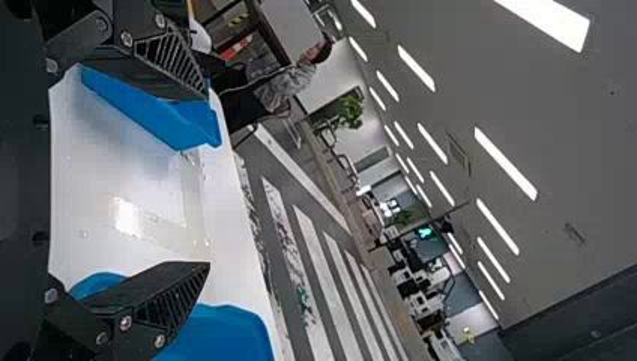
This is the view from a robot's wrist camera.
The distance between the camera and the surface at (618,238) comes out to 3.00 m.
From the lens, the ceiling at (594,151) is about 2.72 m away.
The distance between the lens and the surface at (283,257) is 2.90 m.
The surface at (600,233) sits 3.24 m from the camera.
